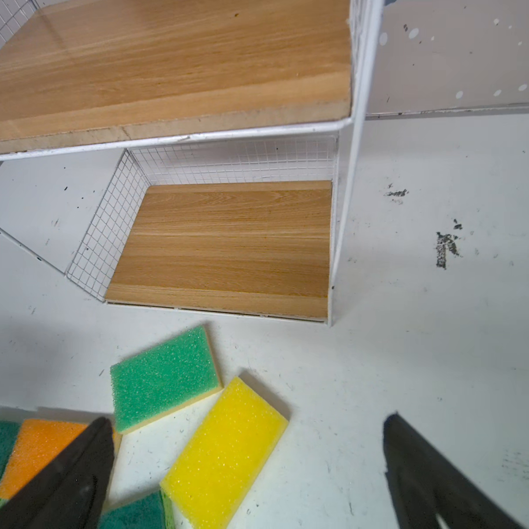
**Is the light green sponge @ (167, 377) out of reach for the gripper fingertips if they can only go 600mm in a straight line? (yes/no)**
No.

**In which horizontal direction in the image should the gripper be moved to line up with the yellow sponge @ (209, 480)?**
left

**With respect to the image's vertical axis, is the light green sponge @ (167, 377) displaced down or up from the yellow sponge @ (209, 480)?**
up

